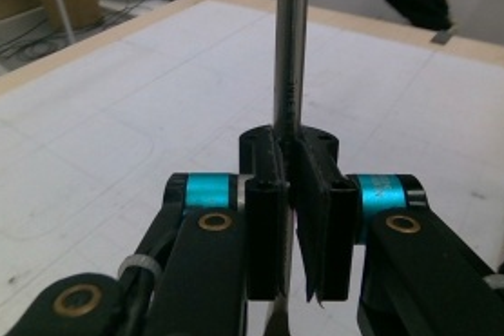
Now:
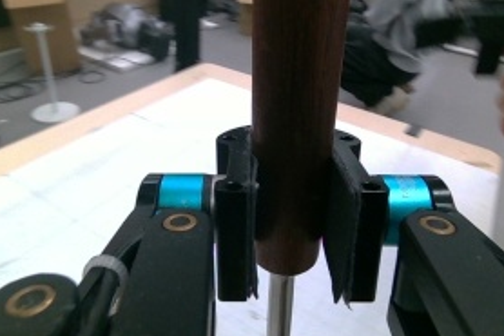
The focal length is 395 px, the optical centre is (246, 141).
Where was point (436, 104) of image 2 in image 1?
[482, 30]
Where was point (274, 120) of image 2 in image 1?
moved
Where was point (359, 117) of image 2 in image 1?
[378, 28]
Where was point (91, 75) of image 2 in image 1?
[113, 27]
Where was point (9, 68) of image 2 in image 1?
[34, 26]
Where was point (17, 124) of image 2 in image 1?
hidden
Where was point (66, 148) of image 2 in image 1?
[45, 77]
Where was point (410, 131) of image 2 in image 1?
[437, 38]
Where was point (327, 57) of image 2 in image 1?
moved
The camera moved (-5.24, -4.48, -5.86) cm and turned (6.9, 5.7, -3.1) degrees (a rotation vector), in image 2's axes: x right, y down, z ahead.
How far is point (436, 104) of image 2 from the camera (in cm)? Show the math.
In image 1: (482, 30)
Lens distortion: small
Without the rotation = (482, 30) rotated by (-6.9, -5.7, 3.1) degrees = (431, 95)
Shift in y = 95 - 104 = -9 px, too small to triangulate
Depth: about 231.5 cm
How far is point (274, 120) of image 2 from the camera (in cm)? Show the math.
In image 1: it moved, so can't triangulate
Depth: about 8.6 cm
